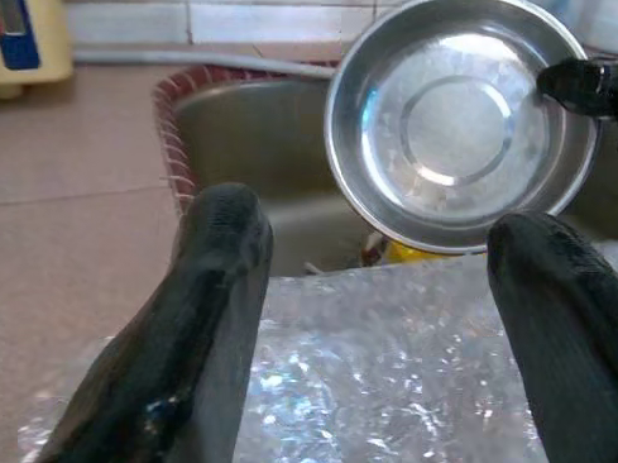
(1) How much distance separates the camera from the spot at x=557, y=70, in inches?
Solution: Close to 10.1in.
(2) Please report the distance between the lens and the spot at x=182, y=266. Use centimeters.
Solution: Somewhere near 7.7cm.
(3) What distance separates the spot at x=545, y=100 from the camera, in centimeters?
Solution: I'd estimate 28.1cm.
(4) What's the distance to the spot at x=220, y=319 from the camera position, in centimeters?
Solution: About 6.6cm.
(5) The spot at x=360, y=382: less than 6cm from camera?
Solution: No
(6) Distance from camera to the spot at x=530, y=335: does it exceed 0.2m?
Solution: No
